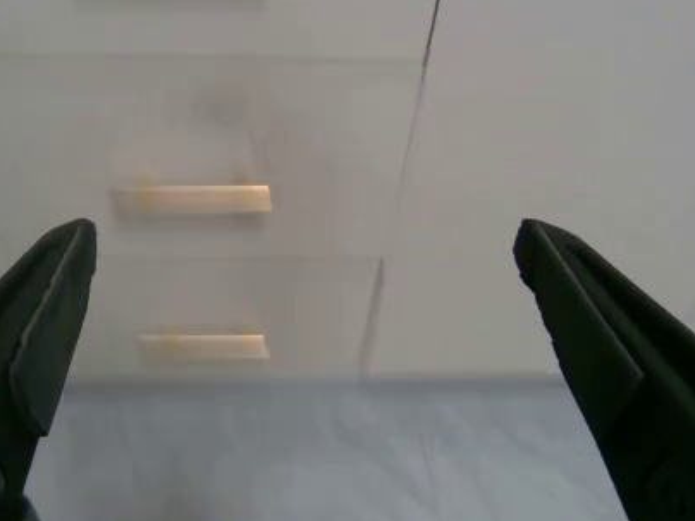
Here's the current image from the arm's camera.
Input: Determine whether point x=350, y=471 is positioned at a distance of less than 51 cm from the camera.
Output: No
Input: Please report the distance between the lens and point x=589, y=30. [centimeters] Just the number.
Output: 48.6
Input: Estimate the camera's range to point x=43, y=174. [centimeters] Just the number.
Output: 49.3
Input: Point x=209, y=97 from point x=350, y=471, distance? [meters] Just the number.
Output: 0.499
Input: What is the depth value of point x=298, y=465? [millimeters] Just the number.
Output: 721
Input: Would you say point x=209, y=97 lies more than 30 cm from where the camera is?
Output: Yes
